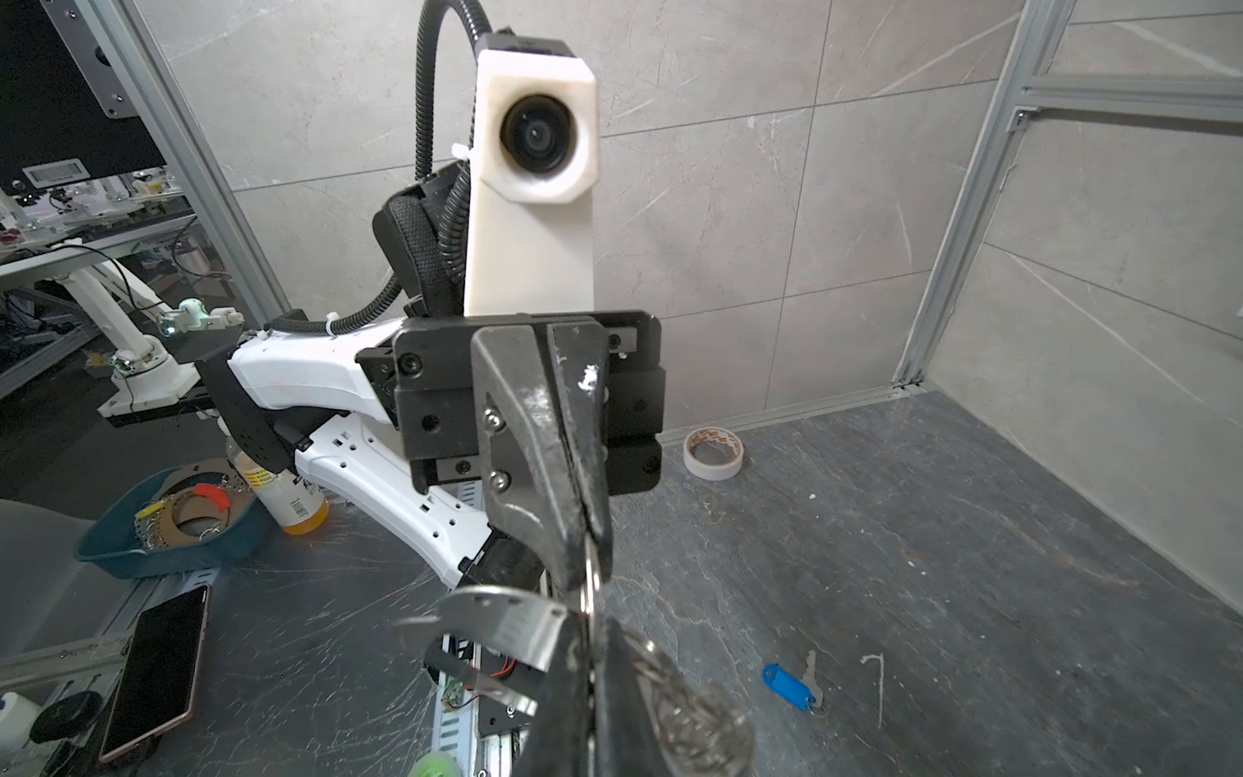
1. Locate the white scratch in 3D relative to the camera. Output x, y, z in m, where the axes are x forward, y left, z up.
(0.433, -0.287, -0.283)
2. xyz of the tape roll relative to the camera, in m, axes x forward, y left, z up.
(0.696, -0.191, -0.098)
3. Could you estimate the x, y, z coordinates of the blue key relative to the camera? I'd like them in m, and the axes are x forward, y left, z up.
(0.440, -0.195, -0.281)
